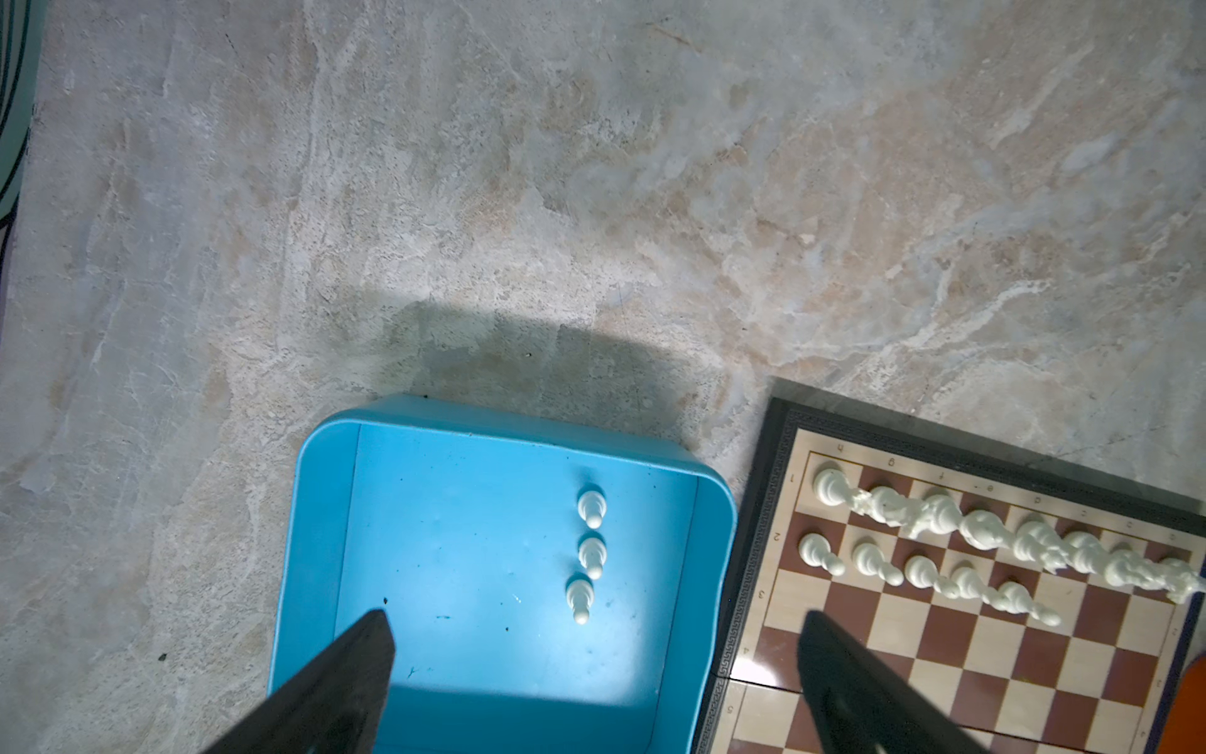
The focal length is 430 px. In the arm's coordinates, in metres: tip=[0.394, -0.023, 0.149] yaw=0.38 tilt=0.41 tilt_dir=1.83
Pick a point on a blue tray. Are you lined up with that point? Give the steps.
Blue tray: pixel (437, 527)
Where the gripper would land: (576, 470)
Error right in the image ≈ -0.075 m
Error up in the image ≈ -0.027 m
Image right, in the arm's axes = (cos(yaw), sin(yaw)) = (cos(0.38), sin(0.38)) = (0.929, 0.371)
Image up, in the arm's axes = (-sin(yaw), cos(yaw)) = (-0.371, 0.929)
Move = error right × image right + error up × image up = -0.075 × (0.929, 0.371) + (-0.027) × (-0.371, 0.929) = (-0.060, -0.053) m
Goal = tip + move = (0.394, -0.023) + (-0.060, -0.053) = (0.334, -0.076) m
Length of the move = √((-0.060)² + (-0.053)²) = 0.080 m
Lined up (within 0.02 m)? 0.080 ≥ 0.02, so no
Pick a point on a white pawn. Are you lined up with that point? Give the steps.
White pawn: pixel (814, 548)
Where the gripper would land: (576, 470)
Error right in the image ≈ 0.124 m
Error up in the image ≈ -0.037 m
Image right, in the arm's axes = (cos(yaw), sin(yaw)) = (cos(0.38), sin(0.38)) = (0.929, 0.371)
Image up, in the arm's axes = (-sin(yaw), cos(yaw)) = (-0.371, 0.929)
Move = error right × image right + error up × image up = 0.124 × (0.929, 0.371) + (-0.037) × (-0.371, 0.929) = (0.129, 0.012) m
Goal = tip + move = (0.394, -0.023) + (0.129, 0.012) = (0.523, -0.011) m
Length of the move = √(0.129² + 0.012²) = 0.130 m
Lined up (within 0.02 m)? 0.130 ≥ 0.02, so no
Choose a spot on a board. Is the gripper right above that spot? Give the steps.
Board: pixel (1070, 687)
Where the gripper would land: (576, 470)
Error right in the image ≈ 0.293 m
Error up in the image ≈ -0.127 m
Image right, in the arm's axes = (cos(yaw), sin(yaw)) = (cos(0.38), sin(0.38)) = (0.929, 0.371)
Image up, in the arm's axes = (-sin(yaw), cos(yaw)) = (-0.371, 0.929)
Move = error right × image right + error up × image up = 0.293 × (0.929, 0.371) + (-0.127) × (-0.371, 0.929) = (0.319, -0.009) m
Goal = tip + move = (0.394, -0.023) + (0.319, -0.009) = (0.713, -0.032) m
Length of the move = √(0.319² + (-0.009)²) = 0.319 m
Lined up (within 0.02 m)? 0.319 ≥ 0.02, so no
